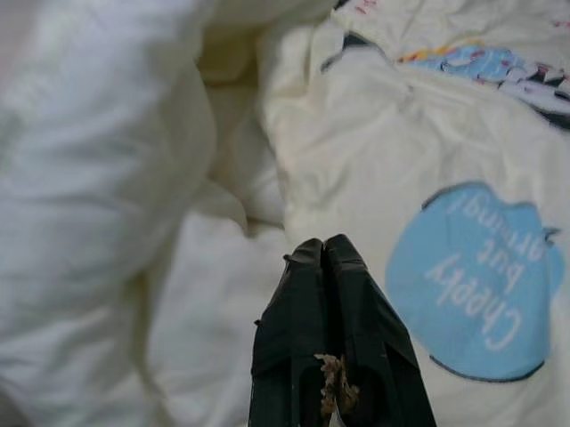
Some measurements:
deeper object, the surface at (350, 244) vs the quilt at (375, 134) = the quilt at (375, 134)
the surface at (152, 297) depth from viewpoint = 6.0 inches
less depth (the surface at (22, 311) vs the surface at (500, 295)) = the surface at (22, 311)
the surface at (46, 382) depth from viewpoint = 5.1 inches
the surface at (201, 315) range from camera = 6.1 inches
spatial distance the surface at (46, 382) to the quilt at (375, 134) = 7.3 inches
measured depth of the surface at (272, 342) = 2.7 inches
